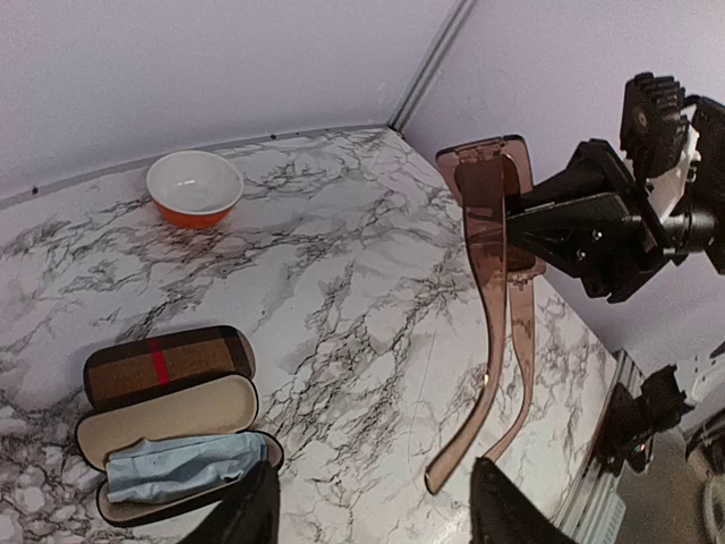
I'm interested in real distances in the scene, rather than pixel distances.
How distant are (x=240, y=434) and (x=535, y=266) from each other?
27.4 cm

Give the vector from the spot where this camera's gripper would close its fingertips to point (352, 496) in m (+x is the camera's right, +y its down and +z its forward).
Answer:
(-0.017, 0.149, 0.225)

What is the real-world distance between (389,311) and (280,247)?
159mm

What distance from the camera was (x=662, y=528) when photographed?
1.390 feet

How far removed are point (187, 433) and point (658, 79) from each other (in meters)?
0.41

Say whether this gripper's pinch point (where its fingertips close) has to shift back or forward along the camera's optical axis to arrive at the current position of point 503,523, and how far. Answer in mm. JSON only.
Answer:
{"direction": "back", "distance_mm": 23}

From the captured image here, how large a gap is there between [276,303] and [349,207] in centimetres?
22.0

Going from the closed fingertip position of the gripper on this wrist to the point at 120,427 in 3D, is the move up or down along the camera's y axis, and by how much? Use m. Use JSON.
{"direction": "down", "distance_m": 0.062}

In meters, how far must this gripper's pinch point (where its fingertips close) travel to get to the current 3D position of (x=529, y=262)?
0.20

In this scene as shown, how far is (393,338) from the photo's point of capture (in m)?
0.46

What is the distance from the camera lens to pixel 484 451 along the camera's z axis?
405mm

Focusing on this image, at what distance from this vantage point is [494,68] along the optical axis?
2.244ft

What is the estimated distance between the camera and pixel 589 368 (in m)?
0.59

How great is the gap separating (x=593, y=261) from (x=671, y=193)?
0.228 feet

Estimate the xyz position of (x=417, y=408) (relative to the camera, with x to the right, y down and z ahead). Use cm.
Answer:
(5.3, 14.3, 40.8)

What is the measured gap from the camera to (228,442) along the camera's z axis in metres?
0.29

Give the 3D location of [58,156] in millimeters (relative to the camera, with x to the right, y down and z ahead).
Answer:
(-412, -163, 373)

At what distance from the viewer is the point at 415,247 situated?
0.58m

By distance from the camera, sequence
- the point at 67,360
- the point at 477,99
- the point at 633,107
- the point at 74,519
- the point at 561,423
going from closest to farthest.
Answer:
the point at 633,107
the point at 74,519
the point at 67,360
the point at 561,423
the point at 477,99

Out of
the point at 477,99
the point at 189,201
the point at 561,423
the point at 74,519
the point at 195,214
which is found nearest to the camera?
the point at 74,519

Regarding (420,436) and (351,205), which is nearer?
(420,436)

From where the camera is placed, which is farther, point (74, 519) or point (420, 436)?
point (420, 436)

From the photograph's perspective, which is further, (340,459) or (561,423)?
(561,423)

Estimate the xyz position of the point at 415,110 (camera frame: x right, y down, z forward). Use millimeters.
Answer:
(109, -404, 849)

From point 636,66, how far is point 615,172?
1.748 feet

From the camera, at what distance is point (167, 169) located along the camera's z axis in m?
0.41

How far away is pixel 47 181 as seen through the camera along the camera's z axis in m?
0.38
